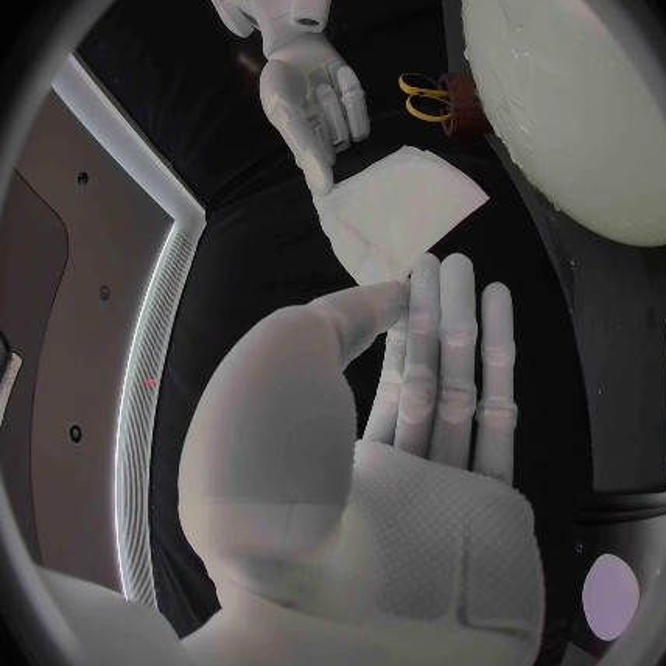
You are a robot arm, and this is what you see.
Camera distance of pixel [217, 170]? (Unit: centimetres) Round it. Tell me briefly.
Answer:
About 106 centimeters.
depth from camera for pixel [224, 161]
(Unit: centimetres) Round it. Tell me briefly.
Answer:
Maybe 102 centimeters.
Which lies at the greater depth: pixel [190, 285] or pixel [260, 243]? Answer in a sentence.
Answer:
Pixel [190, 285] is the farther one.
Pixel [285, 287] is how far from the camera? (Unit: centimetres) Round it. Tell me briefly.
Answer:
79 centimeters from the camera.
How far away from the viewer does pixel [209, 203] sit? (Unit: centimetres) Round it. Tell me briefly.
Answer:
About 127 centimeters.
Please verify whether the lens is less than 58 centimeters from pixel [273, 302].
Answer:
no
Please compute the straight-line distance between pixel [285, 287] and pixel [209, 203]. (Unit: centimetres) Round it. Tell me briefly.
Answer:
Close to 104 centimeters.
